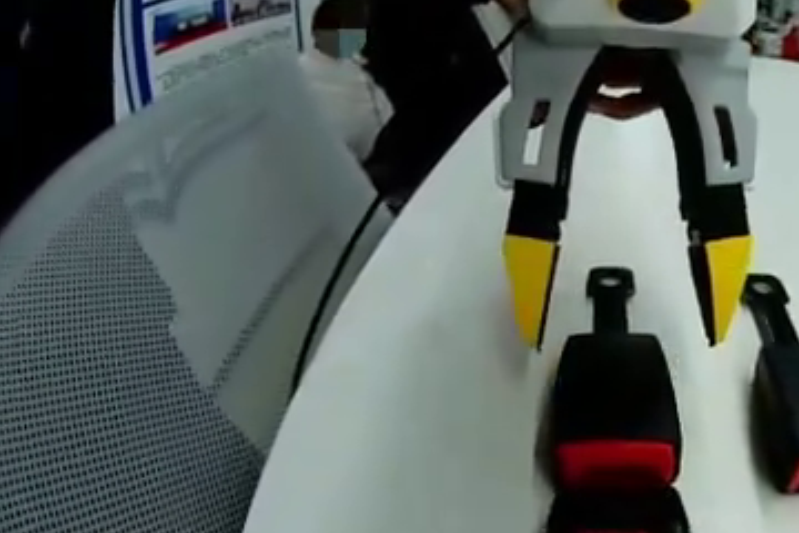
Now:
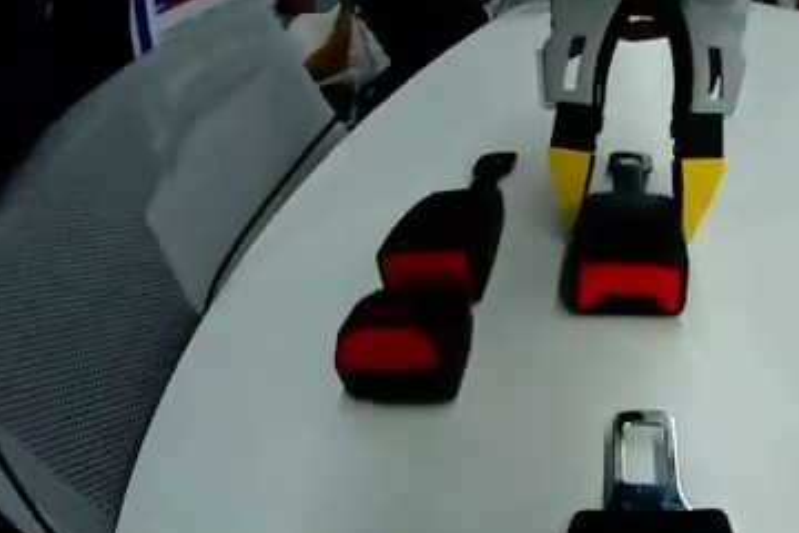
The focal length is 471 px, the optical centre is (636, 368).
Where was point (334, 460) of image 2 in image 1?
out of view
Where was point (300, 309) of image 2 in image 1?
[425, 485]
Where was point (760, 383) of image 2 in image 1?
out of view
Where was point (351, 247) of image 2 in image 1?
[467, 395]
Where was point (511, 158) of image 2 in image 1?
[629, 279]
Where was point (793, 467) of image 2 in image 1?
out of view
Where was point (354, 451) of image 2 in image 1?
out of view
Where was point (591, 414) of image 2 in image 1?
out of view
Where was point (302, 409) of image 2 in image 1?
out of view
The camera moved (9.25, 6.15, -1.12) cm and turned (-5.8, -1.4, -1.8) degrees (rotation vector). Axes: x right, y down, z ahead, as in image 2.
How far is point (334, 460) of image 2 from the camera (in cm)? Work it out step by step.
In image 1: out of view, so can't triangulate
Estimated depth ≈ 15.6 cm
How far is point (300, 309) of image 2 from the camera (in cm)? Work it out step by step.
In image 1: (425, 485)
Lens distortion: too large to triangulate
Estimated depth ≈ 20.7 cm
